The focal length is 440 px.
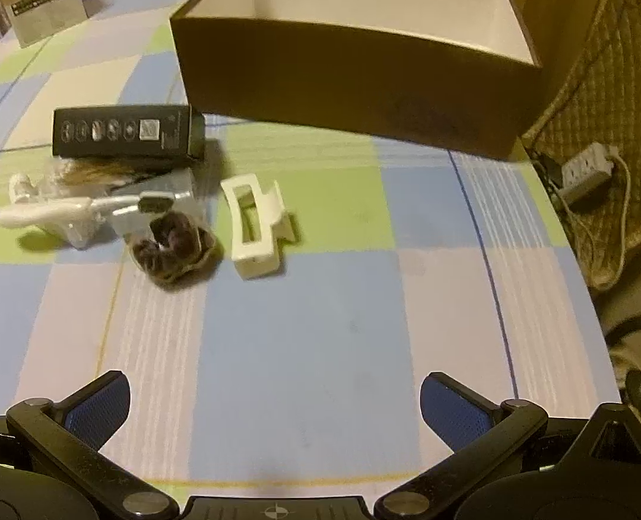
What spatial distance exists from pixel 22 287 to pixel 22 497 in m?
0.353

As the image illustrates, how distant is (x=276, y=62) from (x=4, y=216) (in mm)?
284

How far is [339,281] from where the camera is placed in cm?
33.8

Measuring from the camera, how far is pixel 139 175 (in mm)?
368

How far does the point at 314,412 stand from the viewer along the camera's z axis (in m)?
0.278

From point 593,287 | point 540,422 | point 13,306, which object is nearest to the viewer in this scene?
point 540,422

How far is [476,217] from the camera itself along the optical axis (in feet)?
1.240

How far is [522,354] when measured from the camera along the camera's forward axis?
0.989 ft

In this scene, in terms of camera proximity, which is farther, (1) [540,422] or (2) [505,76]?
(2) [505,76]

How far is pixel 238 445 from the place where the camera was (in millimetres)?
263

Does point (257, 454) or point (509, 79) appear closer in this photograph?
point (257, 454)

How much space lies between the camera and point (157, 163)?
14.48 inches

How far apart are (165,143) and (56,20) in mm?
524

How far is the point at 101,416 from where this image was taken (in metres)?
0.101

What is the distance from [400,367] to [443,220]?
0.142 metres

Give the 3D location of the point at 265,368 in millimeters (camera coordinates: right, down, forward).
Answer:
(-37, 74, 295)

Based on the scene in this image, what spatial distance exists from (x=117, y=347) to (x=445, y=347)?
0.240m

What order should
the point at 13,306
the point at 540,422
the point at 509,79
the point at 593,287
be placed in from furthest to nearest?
the point at 593,287 → the point at 509,79 → the point at 13,306 → the point at 540,422

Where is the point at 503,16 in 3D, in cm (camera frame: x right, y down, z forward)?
(23.5, -30.1, 46.2)

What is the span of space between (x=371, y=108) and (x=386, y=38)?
0.080 metres

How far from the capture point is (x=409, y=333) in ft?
1.025

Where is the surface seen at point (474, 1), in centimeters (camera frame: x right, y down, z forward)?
(21.4, -34.3, 49.6)

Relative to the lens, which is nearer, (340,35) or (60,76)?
(340,35)
